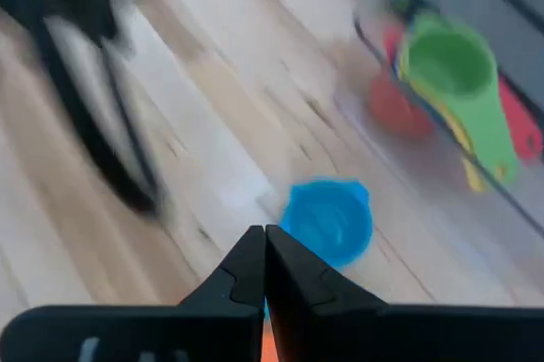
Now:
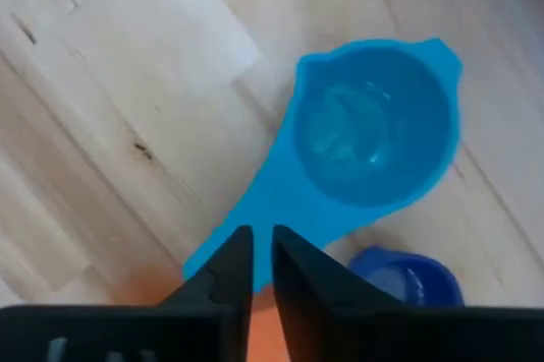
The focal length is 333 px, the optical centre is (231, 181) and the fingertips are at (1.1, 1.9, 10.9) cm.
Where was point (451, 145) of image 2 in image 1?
[369, 232]
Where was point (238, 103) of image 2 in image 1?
[258, 210]
